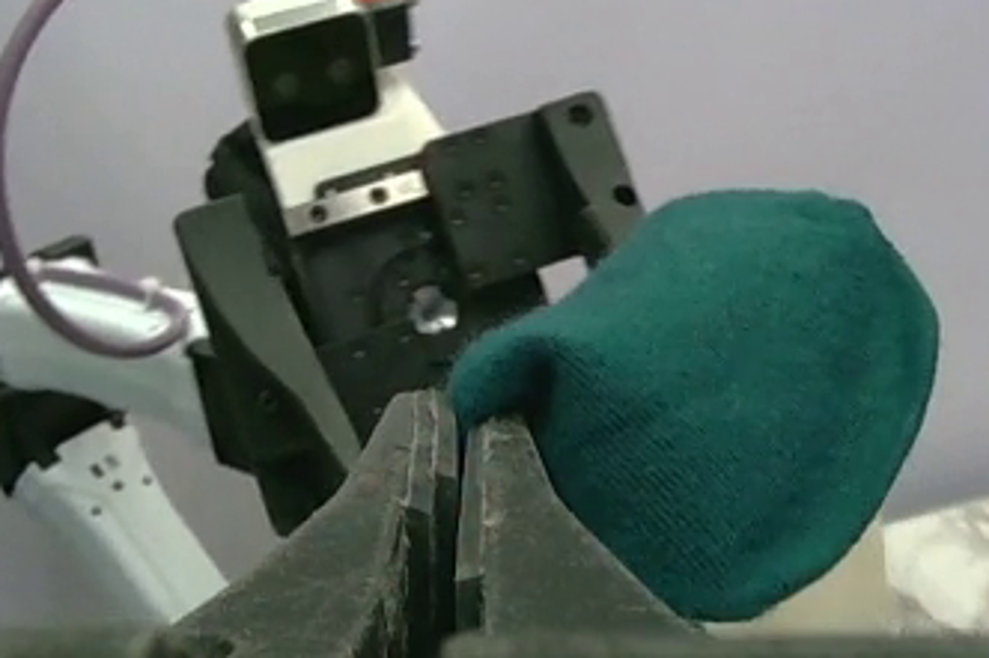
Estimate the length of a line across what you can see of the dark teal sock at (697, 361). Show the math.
True size ≈ 4.7 cm
Edge pixels: (618, 253), (839, 556)
Size in pixels = √((839 − 618)² + (556 − 253)²) = 375 px
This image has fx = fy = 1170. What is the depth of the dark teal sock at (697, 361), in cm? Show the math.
Depth = focal length × true size ÷ size in pixels = 1170 × 4.7 ÷ 375 = 14.7 cm
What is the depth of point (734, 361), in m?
0.140
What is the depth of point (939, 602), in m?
0.870
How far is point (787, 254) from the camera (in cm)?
15.0
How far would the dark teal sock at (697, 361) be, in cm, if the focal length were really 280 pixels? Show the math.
Depth = focal length × true size ÷ size in pixels = 280 × 4.7 ÷ 375 = 3.5 cm
